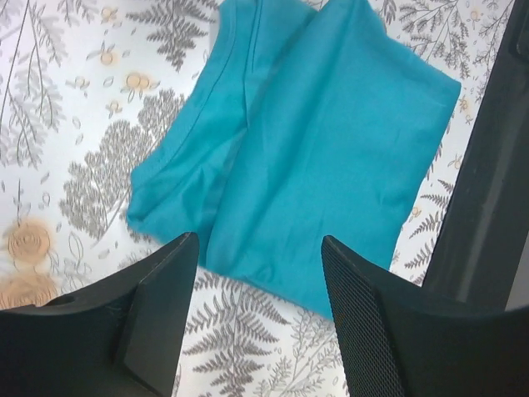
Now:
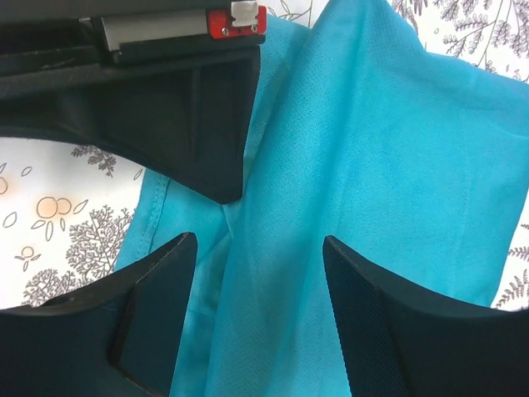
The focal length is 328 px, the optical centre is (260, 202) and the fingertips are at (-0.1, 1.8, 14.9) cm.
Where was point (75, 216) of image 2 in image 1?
[150, 91]
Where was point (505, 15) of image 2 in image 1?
[443, 39]
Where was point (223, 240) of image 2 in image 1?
[242, 131]
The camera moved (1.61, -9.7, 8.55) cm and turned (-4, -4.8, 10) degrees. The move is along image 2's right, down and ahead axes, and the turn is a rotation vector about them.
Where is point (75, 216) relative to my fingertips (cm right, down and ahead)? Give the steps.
Match in image 1: (150, 91)
Lens distortion: small
Without the rotation = (150, 91) rotated by (4, 4.8, -10) degrees = (158, 87)
Disparity in y = 87 − 216 = -129 px
Pixels from centre = 87 − 202 = -115 px
Depth = (focal length × move down − pixels from centre × move ahead) ÷ disparity = (328 × (-9.7) − (-115) × 8.55) ÷ (-129) = (-3181.6 − (-983.25)) ÷ (-129) = -2198.35 ÷ (-129) = 17.0 cm
Right of the camera = (x − centre x) × depth ÷ focal length = (75 − 260) × 17.0 ÷ 328 = -9.6 cm
Down from the camera = (y − centre y) × depth ÷ focal length = (216 − 202) × 17.0 ÷ 328 = 0.7 cm
Offset = (right, down, depth) − fingertips = (-9.6, 0.7, 17.0) − (-0.1, 1.8, 14.9) = (-9.5, -1.1, 2.1) cm
Between the fingers? no
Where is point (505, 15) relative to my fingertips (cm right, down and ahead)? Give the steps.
Match in image 1: (443, 39)
Lens distortion: small
Without the rotation = (443, 39) rotated by (4, 4.8, -10) degrees = (453, -35)
Disparity in x = 453 − 505 = -52 px
Pixels from centre = 453 − 260 = 193 px
Depth = (focal length × move right − pixels from centre × move ahead) ÷ disparity = (328 × 1.61 − 193 × 8.55) ÷ (-52) = (528.08 − 1650.15) ÷ (-52) = -1122.07 ÷ (-52) = 21.6 cm
Right of the camera ≈ 16.4 cm
Down from the camera ≈ -12.5 cm
Offset = (right, down, depth) − fingertips = (16.4, -12.5, 21.6) − (-0.1, 1.8, 14.9) = (16.5, -14.3, 6.7) cm
Between the fingers? no
